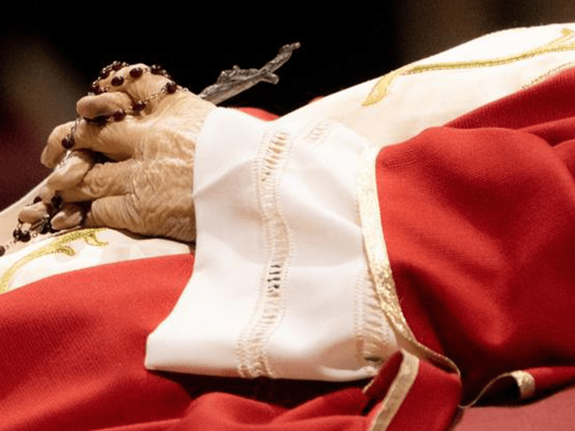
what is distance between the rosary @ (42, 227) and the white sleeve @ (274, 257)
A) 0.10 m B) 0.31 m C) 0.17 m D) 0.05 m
B
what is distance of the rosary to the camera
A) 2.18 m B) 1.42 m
B
